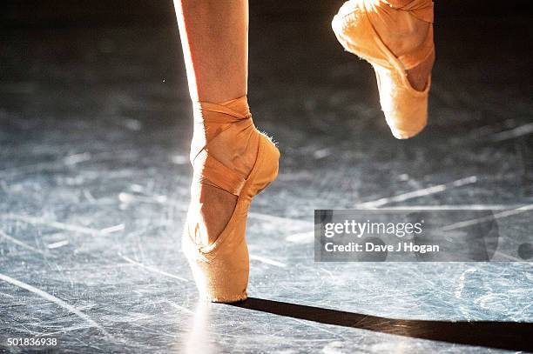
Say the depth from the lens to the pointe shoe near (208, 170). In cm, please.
164.4 centimetres, roughly.

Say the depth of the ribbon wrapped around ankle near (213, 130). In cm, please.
164.3 centimetres, roughly.

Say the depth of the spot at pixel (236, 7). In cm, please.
161.7 centimetres, roughly.

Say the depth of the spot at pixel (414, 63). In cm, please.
186.1 centimetres, roughly.

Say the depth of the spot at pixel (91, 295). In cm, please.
168.4 centimetres, roughly.

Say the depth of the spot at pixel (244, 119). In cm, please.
166.1 centimetres, roughly.

